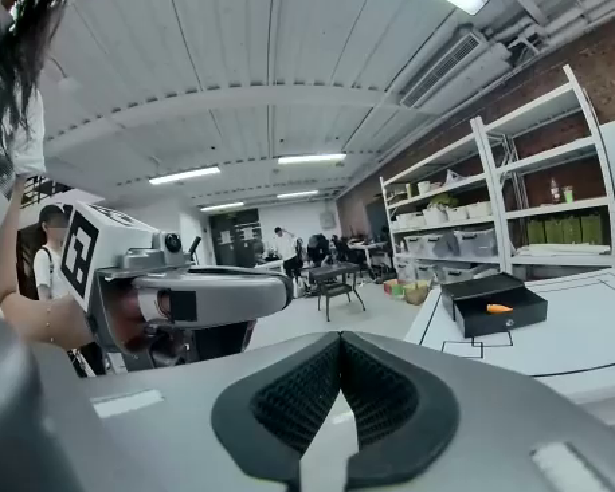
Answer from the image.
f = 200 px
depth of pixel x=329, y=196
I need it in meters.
5.625 m.
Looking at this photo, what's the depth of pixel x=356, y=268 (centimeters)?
266.3 cm.
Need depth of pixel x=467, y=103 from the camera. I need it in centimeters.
173.4 cm.
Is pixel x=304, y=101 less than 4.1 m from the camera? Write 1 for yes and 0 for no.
1
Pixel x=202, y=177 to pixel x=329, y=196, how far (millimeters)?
3303 mm.
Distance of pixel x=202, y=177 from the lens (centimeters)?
414.6 cm.
